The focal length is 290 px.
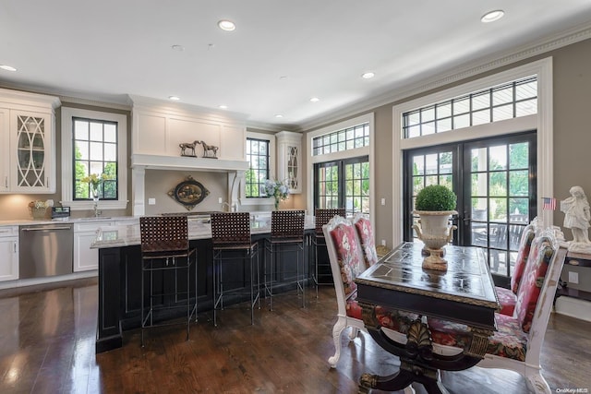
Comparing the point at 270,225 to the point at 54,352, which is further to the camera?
the point at 270,225

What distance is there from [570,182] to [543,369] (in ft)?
6.72

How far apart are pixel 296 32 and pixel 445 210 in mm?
2435

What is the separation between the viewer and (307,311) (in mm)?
3244

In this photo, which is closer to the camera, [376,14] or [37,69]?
[376,14]

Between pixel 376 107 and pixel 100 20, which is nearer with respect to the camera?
pixel 100 20

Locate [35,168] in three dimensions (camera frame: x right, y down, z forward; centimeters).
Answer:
(-407, -45, 453)

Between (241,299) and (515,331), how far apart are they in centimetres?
272

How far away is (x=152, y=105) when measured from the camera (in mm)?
5242

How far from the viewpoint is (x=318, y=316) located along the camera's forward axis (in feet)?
10.2

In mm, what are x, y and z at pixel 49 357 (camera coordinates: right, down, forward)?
(-1970, 1286, 2314)

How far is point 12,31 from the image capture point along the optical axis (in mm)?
3020

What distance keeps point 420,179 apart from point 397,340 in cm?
338

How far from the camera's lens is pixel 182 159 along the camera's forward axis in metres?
5.45

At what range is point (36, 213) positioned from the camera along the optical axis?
4.57 metres

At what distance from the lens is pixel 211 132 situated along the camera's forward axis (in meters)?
5.90

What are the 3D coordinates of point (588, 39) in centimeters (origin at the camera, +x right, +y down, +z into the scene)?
(300, -161, 296)

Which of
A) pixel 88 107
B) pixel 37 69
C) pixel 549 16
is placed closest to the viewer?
pixel 549 16

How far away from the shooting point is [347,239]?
2.28 m

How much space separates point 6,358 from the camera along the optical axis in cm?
230

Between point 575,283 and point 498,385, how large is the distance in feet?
6.36

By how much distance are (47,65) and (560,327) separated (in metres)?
6.68

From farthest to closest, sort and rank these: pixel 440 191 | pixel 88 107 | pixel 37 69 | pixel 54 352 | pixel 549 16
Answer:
pixel 88 107 → pixel 37 69 → pixel 549 16 → pixel 54 352 → pixel 440 191
